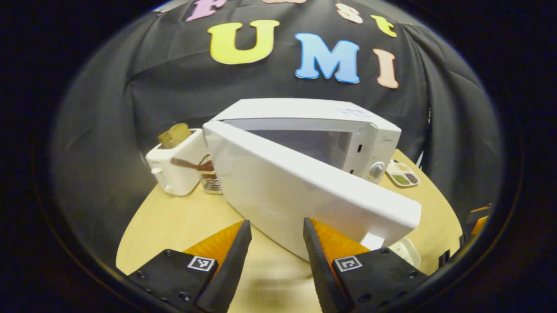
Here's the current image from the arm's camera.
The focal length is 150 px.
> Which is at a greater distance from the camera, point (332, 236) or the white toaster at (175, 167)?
the white toaster at (175, 167)
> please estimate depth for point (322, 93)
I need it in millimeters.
about 703 millimeters
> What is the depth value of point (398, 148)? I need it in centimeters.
about 81.7 centimeters
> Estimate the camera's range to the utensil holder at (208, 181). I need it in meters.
about 0.419 meters
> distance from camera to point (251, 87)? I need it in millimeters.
about 658 millimeters
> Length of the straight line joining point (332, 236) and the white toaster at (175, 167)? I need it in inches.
about 17.4 inches
